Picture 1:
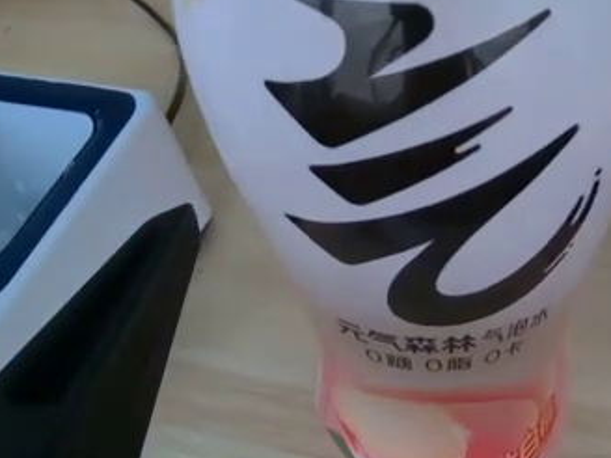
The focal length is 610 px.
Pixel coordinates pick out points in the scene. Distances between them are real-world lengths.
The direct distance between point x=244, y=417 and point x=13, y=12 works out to 14.6 in.
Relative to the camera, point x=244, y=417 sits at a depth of 8.3 in.
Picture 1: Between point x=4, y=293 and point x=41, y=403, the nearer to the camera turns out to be point x=41, y=403.
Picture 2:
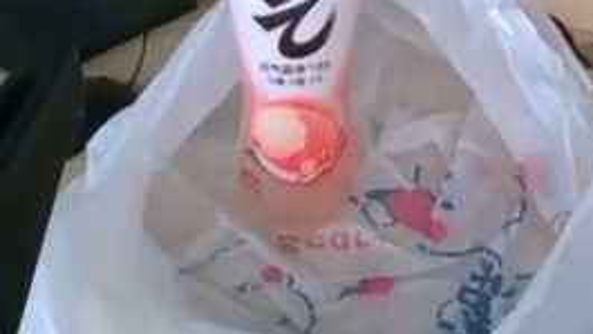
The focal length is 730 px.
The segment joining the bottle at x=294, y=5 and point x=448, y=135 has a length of 6.7 in.
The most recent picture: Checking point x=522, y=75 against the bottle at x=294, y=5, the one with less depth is the bottle at x=294, y=5.
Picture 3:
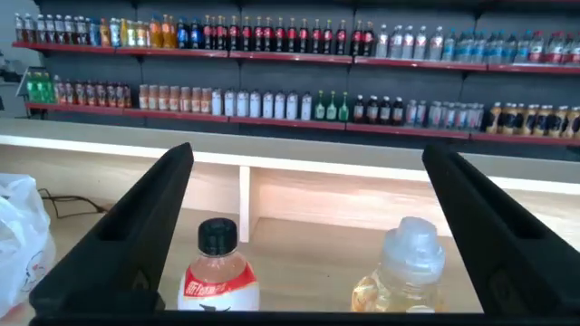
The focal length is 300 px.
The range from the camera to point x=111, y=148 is 20.6 in.
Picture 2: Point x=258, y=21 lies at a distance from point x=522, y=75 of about 5.6 in.
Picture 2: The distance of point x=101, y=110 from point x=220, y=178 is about 4.6 in.
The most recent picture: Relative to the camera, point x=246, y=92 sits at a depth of 77.0 in.
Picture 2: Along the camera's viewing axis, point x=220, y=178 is 16.5 in out.
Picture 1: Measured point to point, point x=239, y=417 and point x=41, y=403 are 5.3 in apart.
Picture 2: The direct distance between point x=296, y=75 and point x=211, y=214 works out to 4.0 in.
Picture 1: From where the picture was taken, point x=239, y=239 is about 10.5 in away.
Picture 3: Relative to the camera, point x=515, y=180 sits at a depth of 17.4 in.
